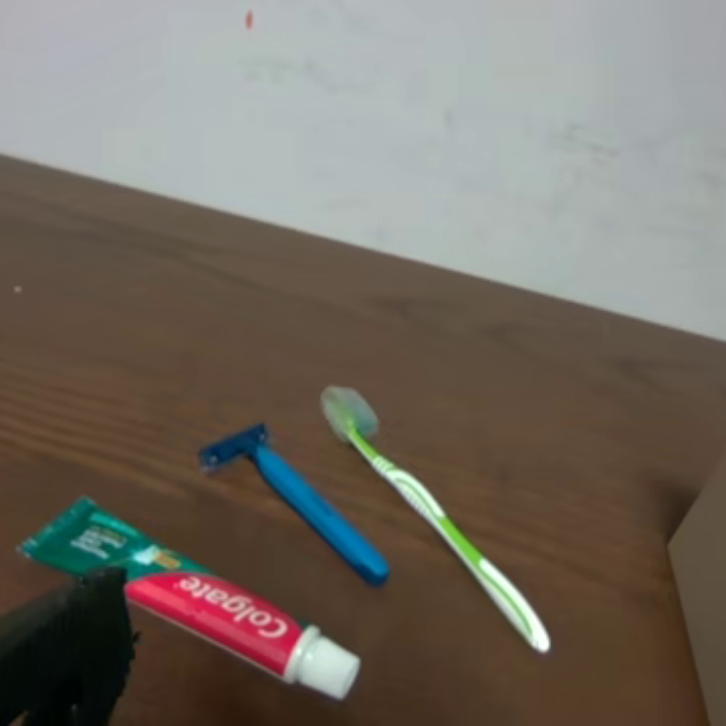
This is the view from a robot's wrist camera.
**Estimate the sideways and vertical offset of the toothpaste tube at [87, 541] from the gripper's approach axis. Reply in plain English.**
To line the gripper up with the toothpaste tube at [87, 541] in its own frame, it should move 0.14 metres to the left and 0.11 metres down.

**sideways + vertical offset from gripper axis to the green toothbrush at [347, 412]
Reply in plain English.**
It's 0.05 metres to the left and 0.12 metres down.

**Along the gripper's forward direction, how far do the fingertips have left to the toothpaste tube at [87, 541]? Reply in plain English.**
Estimated 0.14 metres.

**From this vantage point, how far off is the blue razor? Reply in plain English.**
It's roughly 0.35 metres from the lens.

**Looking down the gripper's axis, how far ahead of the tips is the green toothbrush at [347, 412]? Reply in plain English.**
Still 0.26 metres.

